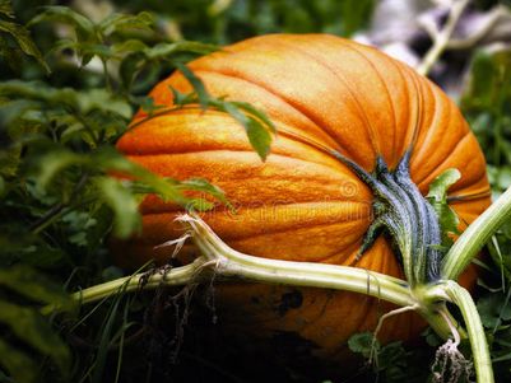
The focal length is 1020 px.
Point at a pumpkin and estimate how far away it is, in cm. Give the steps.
Pixel: (303, 177)
Opposite edges: (130, 261), (436, 88)
Apparent size = sqrt((436 - 130)^2 + (261 - 88)^2) = 352 px
Actual size ≈ 30.4 cm
Distance from the camera = focal length * actual size / apparent size = 1020 * 30.4 / 352 = 88.1 cm
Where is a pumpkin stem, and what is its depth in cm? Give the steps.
Pixel: (402, 219)
Opposite edges: (376, 158), (432, 281)
Apparent size = sqrt((432 - 376)^2 + (281 - 158)^2) = 135 px
Actual size ≈ 11.3 cm
Distance from the camera = focal length * actual size / apparent size = 1020 * 11.3 / 135 = 85.4 cm
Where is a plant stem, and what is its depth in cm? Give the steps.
Pixel: (256, 271)
Opposite edges: (42, 309), (404, 281)
Apparent size = sqrt((404 - 42)^2 + (309 - 281)^2) = 363 px
Actual size ≈ 28.5 cm
Distance from the camera = focal length * actual size / apparent size = 1020 * 28.5 / 363 = 80.1 cm
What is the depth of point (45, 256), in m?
0.86
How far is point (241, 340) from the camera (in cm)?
87.9
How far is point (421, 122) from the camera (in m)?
0.94
